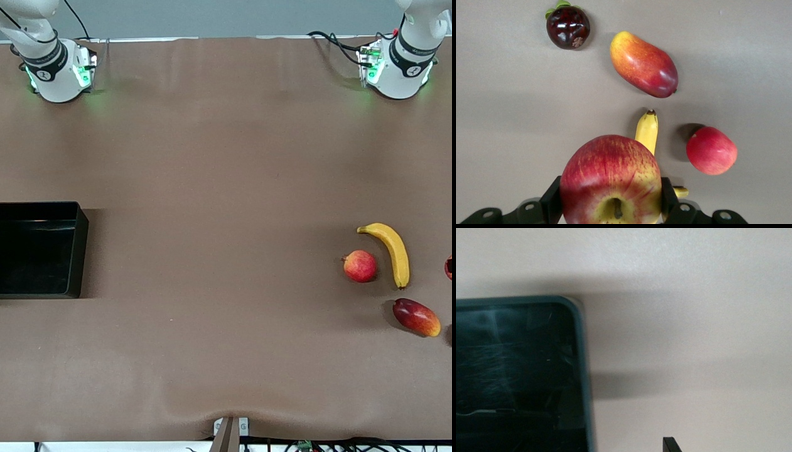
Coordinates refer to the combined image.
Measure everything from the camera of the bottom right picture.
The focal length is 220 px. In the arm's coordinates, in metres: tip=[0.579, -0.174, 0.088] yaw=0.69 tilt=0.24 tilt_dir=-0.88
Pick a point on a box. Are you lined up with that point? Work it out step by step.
Box: pixel (583, 395)
Where the gripper would land: (602, 387)
Offset right in the picture ≈ -0.023 m
Offset up in the picture ≈ -0.009 m
Picture right, in the arm's axes = (cos(yaw), sin(yaw)) = (cos(0.69), sin(0.69)) = (0.771, 0.637)
Picture up, in the arm's axes = (-sin(yaw), cos(yaw)) = (-0.637, 0.771)
Move = offset right × picture right + offset up × picture up = -0.023 × (0.771, 0.637) + (-0.009) × (-0.637, 0.771) = (-0.012, -0.022) m
Target = tip + move = (0.579, -0.174) + (-0.012, -0.022) = (0.567, -0.196) m
Distance to move = √((-0.012)² + (-0.022)²) = 0.025 m
Lined up (within 0.02 m)? 0.025 ≥ 0.02, so no
